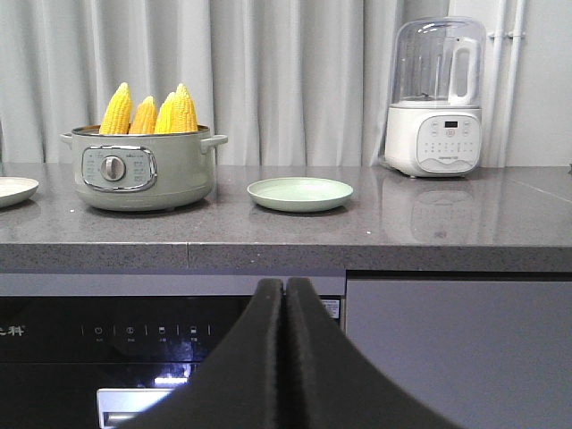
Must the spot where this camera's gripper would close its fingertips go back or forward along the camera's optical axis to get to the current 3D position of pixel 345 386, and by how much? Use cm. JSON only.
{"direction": "back", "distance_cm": 5.1}

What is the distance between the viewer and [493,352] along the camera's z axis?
0.689 meters

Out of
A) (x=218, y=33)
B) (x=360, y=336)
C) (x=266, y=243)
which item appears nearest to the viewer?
(x=266, y=243)

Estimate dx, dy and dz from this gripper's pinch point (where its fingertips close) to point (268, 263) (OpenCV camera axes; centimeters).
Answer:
(-2.5, 6.0, 52.2)

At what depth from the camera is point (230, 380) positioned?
71mm

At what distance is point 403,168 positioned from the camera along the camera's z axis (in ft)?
3.539

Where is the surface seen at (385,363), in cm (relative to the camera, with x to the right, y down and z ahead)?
(15.5, 25.2, 69.2)

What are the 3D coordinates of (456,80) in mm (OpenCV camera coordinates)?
(409, -289, 1071)

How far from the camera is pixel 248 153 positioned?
4.147ft

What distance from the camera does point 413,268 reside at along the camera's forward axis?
64.2 cm

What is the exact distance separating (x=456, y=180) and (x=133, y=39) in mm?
914

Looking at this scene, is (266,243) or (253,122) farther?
(253,122)

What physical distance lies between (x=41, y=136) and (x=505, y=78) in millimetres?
1274

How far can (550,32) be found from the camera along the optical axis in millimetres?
1140

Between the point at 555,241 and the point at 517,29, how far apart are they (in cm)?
70.7

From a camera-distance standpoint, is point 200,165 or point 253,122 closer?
point 200,165

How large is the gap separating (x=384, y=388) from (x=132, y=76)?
1291mm

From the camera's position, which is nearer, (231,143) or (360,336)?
(360,336)

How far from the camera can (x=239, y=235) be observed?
662 mm

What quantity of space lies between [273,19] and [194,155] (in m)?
0.586

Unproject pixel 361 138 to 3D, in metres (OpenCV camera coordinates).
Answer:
(0.215, -0.178, 1.256)

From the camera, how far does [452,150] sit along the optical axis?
1.030m

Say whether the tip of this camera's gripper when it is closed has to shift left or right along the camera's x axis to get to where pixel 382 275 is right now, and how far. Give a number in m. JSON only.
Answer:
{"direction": "right", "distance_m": 0.142}

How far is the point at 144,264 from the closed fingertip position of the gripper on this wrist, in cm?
56.1

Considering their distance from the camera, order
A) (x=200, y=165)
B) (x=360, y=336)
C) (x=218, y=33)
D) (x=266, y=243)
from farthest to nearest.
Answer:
(x=218, y=33) → (x=200, y=165) → (x=360, y=336) → (x=266, y=243)

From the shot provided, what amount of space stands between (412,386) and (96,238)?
1.737ft

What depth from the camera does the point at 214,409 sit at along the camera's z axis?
0.205 feet
